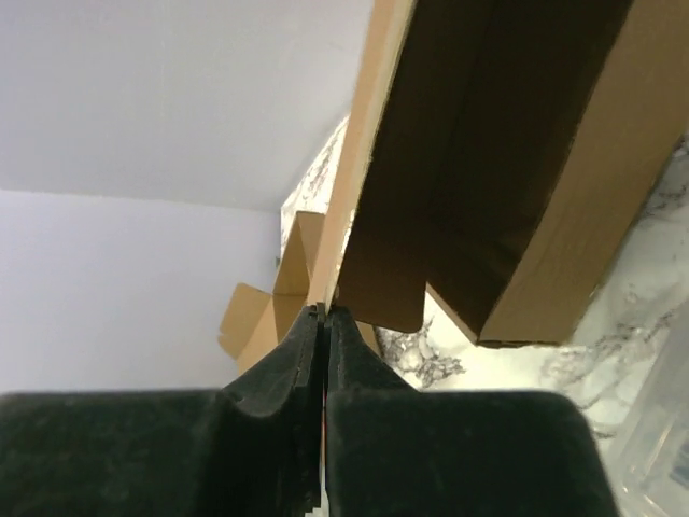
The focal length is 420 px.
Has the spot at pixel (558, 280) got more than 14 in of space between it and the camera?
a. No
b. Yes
a. No
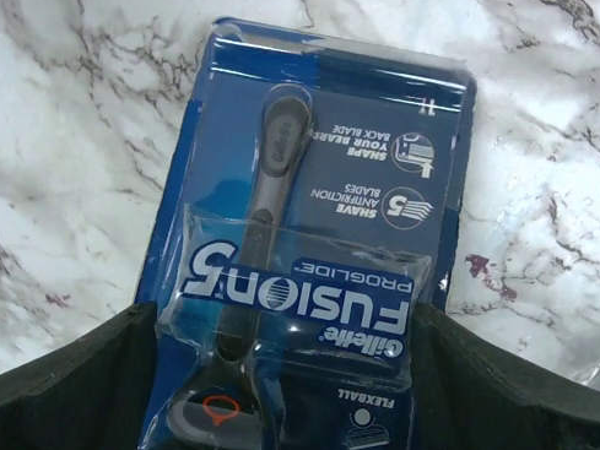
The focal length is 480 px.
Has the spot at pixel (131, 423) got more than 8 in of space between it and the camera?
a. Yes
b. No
b. No
